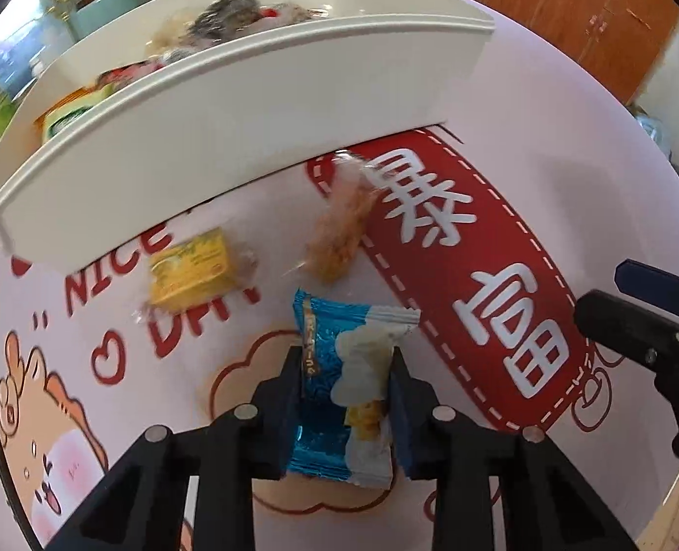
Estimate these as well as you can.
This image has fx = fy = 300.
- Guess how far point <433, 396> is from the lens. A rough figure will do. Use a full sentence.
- The distance between the lens and point <433, 396> is 9 centimeters.
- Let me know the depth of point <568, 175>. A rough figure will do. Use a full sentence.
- From the viewpoint of this photo, point <568, 175> is 18 centimeters away.
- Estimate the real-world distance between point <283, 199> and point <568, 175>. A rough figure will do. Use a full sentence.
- Measured in 3D, the distance from point <283, 199> to point <568, 175> is 21 centimeters.
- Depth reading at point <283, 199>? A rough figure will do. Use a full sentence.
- Looking through the camera, point <283, 199> is about 16 centimeters away.
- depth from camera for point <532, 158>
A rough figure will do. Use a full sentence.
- The z-distance from the camera to point <532, 158> is 18 centimeters.
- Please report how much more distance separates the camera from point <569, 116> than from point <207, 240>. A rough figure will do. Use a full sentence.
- How much farther point <569, 116> is than point <207, 240> from the camera: 9 centimeters.
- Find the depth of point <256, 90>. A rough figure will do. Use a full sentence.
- Point <256, 90> is at a depth of 10 centimeters.
